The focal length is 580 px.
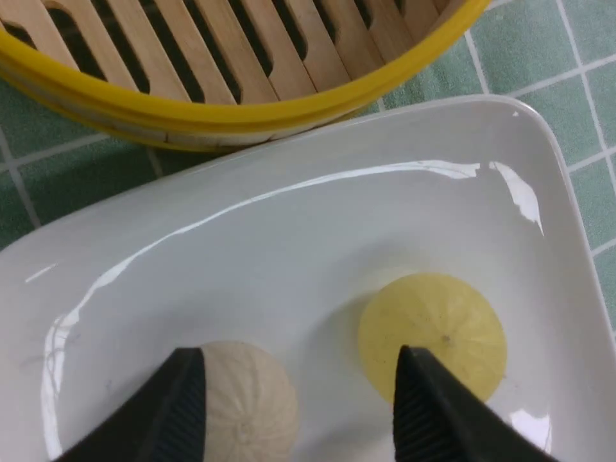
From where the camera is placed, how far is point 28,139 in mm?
212

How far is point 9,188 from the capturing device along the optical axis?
210mm

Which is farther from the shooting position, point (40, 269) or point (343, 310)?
point (343, 310)

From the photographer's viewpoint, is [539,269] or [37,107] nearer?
[37,107]

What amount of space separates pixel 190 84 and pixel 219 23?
25 millimetres

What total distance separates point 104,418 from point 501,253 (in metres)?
0.218

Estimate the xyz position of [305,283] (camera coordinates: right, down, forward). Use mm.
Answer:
(-1, 22, 237)

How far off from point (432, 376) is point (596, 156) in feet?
0.790

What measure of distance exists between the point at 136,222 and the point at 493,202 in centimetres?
15.8

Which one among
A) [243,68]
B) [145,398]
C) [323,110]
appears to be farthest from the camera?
[243,68]

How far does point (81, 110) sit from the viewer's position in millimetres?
171

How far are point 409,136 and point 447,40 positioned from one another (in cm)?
6.5

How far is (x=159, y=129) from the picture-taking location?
16.6cm

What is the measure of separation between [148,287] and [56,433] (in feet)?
0.198

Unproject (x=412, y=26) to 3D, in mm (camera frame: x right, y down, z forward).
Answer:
(39, -76, 219)

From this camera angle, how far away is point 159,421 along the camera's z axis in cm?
9.2

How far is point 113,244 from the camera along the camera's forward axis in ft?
0.683

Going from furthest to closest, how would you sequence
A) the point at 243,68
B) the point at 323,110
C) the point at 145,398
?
the point at 243,68 → the point at 323,110 → the point at 145,398

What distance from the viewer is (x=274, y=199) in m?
0.232

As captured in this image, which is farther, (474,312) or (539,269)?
(539,269)

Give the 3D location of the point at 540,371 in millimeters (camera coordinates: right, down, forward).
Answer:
(107, 65, 272)

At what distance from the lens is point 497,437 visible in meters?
0.084

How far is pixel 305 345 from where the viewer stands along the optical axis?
23.5 cm
